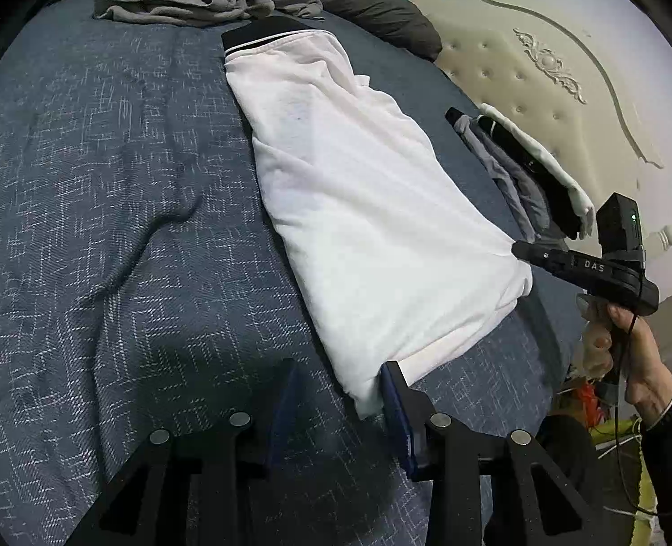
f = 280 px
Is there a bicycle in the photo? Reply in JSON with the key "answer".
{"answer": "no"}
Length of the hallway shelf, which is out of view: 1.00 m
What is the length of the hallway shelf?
1.00 m
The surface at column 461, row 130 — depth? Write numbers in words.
Fifty-one centimetres
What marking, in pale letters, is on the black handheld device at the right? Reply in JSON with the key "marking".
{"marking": "DAS"}
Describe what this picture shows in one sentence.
Black grippers, one of them held in a person's hand, are handling a white piece of clothing on a dark blue bed, with more folded clothes near a cream tufted headboard.
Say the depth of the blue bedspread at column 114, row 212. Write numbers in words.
Eleven centimetres
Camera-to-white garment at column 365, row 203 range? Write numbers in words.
Sixteen centimetres
